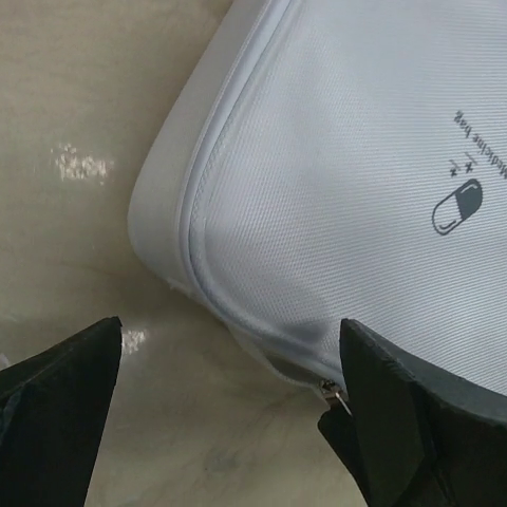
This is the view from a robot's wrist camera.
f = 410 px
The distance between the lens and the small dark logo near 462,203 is 0.204 m.
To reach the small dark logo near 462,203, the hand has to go right.
